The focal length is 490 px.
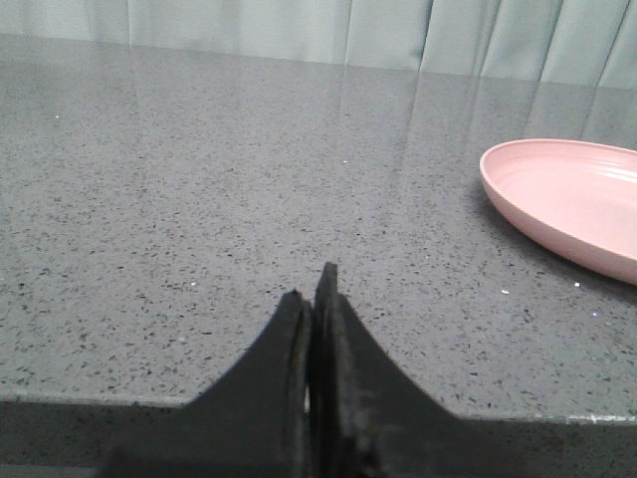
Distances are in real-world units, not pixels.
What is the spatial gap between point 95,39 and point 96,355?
0.683 metres

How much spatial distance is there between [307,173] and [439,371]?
20.5 centimetres

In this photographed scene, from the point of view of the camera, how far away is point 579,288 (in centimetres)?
26.3

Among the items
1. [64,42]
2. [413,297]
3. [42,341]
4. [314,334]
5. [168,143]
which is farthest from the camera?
[64,42]

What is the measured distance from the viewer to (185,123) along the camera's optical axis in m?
0.451

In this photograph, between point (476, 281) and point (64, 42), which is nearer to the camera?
point (476, 281)

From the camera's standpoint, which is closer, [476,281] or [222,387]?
[222,387]

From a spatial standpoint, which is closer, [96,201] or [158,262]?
[158,262]

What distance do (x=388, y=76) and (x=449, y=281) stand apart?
0.513 meters

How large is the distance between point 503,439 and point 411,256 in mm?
113

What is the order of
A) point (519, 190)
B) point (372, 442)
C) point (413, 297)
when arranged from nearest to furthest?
point (372, 442) → point (413, 297) → point (519, 190)

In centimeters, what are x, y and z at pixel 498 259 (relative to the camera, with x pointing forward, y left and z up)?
(28.1, -10.3, -2.4)

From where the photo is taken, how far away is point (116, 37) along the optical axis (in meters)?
0.740

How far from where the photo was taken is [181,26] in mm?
734

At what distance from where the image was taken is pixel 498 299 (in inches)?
9.77

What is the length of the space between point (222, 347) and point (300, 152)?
23.4 centimetres

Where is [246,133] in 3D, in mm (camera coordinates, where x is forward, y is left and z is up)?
(440, 66, 75)

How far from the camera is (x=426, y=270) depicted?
0.266 meters

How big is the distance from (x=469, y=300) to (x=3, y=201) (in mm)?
273

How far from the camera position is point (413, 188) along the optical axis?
0.362m

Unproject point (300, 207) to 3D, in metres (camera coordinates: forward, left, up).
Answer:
(0.321, 0.013, 0.006)

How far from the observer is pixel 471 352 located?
0.699ft

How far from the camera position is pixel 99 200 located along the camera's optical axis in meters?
0.306
